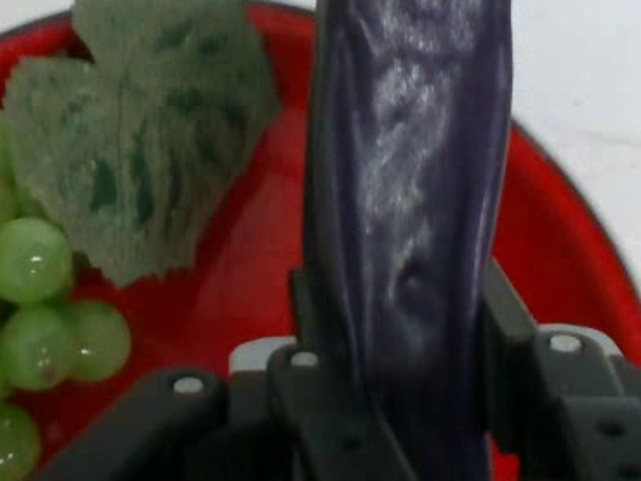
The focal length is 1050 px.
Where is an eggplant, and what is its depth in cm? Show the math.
Location: (410, 89)
Endpoints: (306, 162), (502, 173)
Apparent size = √((502 − 306)² + (173 − 162)²) = 196 px
True size ≈ 3.2 cm
Distance = focal length × true size / apparent size = 1050 × 3.2 / 196 = 17.1 cm
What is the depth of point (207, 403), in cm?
14.2
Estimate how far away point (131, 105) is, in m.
0.26
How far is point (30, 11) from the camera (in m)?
0.32
